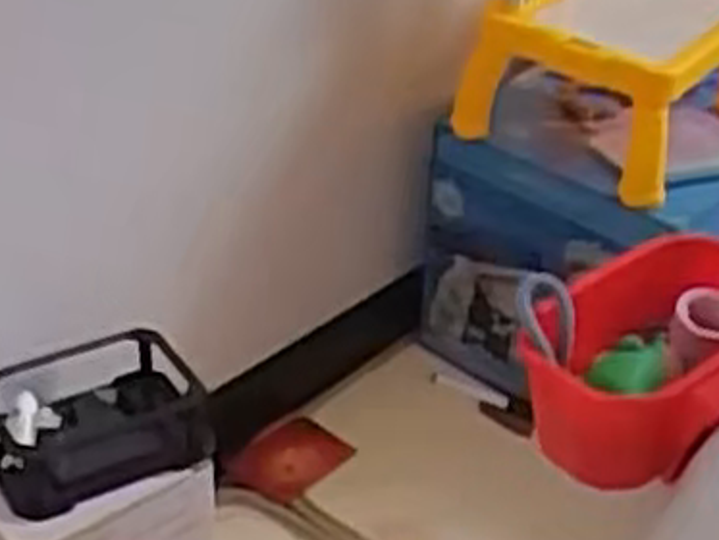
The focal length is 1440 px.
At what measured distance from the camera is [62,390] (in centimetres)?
99.7

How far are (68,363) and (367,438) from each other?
10.86 inches

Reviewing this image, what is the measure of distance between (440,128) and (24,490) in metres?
0.420

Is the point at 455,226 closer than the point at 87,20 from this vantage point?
No

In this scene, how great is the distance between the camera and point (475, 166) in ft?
3.653

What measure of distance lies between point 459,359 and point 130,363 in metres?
0.335

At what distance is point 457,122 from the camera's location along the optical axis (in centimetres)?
112.0

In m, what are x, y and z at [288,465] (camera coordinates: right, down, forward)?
(-0.057, 0.156, 1.157)

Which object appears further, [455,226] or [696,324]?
[455,226]

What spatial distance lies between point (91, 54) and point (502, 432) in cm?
54.2

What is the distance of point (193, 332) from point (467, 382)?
0.293 m

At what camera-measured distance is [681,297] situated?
2.926ft

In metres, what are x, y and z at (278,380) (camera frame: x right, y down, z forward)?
(-0.066, 0.091, 1.183)

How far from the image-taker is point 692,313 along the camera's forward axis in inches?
35.06

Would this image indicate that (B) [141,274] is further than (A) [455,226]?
No

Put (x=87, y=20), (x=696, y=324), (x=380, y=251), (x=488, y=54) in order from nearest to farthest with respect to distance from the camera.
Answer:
(x=87, y=20), (x=696, y=324), (x=488, y=54), (x=380, y=251)

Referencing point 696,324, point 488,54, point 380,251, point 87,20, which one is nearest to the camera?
point 87,20

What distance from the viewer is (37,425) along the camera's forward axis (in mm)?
929

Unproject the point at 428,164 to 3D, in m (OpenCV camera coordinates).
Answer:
(0.055, -0.084, 1.150)

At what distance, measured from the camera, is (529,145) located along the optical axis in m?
1.158

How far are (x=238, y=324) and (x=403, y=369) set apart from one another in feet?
0.624

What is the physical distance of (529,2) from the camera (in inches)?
40.81

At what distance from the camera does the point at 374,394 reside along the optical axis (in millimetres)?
1194
